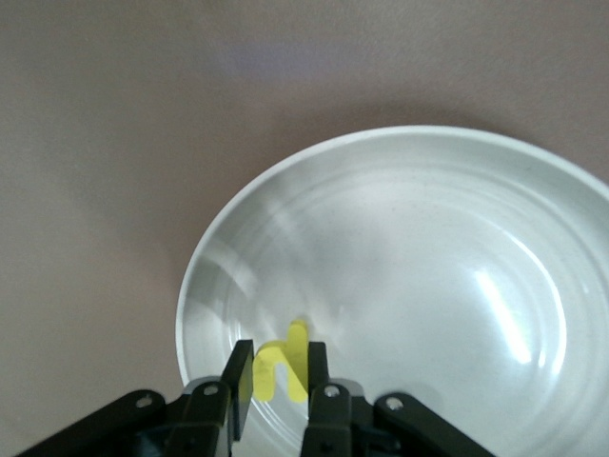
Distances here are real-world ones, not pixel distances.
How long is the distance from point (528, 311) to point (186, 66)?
17.5 cm

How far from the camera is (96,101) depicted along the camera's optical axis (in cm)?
16.7

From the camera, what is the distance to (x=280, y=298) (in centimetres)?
16.9

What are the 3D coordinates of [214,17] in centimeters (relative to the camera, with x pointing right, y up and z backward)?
(-3.7, 8.6, -14.7)

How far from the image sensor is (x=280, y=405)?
0.184 m

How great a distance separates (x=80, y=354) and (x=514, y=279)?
23.0 cm

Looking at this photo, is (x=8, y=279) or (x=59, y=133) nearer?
(x=59, y=133)

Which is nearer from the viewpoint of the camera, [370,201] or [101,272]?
[370,201]

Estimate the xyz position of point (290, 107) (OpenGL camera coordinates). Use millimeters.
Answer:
(-7, 50, -151)

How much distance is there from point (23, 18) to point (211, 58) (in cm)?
9.0

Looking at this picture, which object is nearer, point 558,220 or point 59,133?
point 558,220

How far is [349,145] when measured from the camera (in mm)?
130

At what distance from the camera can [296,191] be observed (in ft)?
0.484

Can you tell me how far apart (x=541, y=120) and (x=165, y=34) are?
153mm

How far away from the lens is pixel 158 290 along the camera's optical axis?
0.188m

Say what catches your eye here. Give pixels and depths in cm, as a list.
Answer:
- beige plate [428,268]: 15.4 cm

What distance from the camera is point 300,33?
0.143 metres

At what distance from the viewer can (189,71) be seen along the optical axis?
155 millimetres
